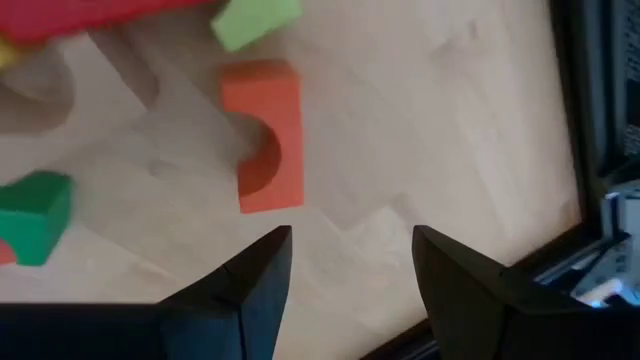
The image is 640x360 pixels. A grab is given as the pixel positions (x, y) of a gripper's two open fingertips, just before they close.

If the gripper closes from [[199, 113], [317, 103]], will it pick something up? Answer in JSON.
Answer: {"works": true}

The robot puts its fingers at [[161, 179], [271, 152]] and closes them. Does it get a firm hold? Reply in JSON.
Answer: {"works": false, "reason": "finger_hits_object"}

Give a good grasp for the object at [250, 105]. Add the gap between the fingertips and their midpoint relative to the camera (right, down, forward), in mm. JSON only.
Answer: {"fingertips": [[233, 141], [315, 122]], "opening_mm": 39, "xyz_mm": [-22, -23, 151]}

